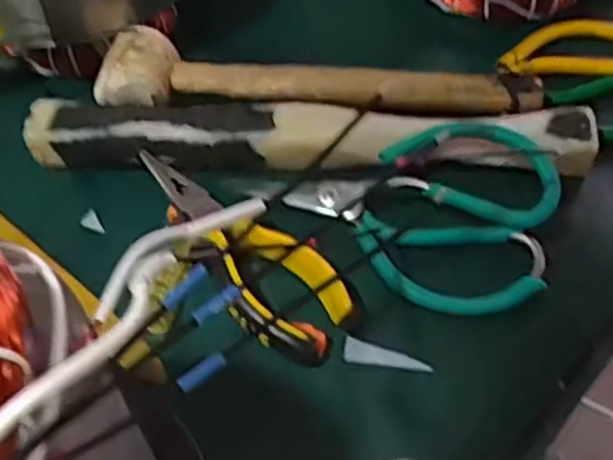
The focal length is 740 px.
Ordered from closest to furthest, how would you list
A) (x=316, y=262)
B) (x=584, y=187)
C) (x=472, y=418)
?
(x=472, y=418)
(x=316, y=262)
(x=584, y=187)

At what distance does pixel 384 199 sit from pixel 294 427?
0.136 metres

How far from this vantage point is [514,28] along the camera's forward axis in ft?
1.694

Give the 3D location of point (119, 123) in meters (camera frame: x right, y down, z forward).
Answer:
(-0.108, -0.062, 0.430)

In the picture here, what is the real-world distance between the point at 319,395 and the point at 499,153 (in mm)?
159

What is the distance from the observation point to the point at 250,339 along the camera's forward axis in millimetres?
362

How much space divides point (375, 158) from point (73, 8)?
0.698 feet

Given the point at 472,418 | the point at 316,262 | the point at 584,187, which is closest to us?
the point at 472,418

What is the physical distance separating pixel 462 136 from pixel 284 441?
186 millimetres

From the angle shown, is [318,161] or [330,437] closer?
[330,437]

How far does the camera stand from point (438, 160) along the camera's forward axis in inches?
15.83

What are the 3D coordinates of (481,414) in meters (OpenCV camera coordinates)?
(0.080, 0.085, 0.337)

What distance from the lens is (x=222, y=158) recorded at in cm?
43.3

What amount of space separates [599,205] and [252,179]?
201 mm

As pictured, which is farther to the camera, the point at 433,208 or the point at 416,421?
the point at 433,208

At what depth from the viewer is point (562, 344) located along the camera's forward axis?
35.8 centimetres

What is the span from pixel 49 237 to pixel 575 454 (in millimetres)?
1010

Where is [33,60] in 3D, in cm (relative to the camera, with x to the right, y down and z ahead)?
(-18.4, -11.4, 50.3)

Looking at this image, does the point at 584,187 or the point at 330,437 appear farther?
the point at 584,187

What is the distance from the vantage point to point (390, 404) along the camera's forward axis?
348 millimetres

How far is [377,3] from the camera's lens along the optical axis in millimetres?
566

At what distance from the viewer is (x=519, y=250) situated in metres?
0.380

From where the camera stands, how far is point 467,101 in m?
0.431
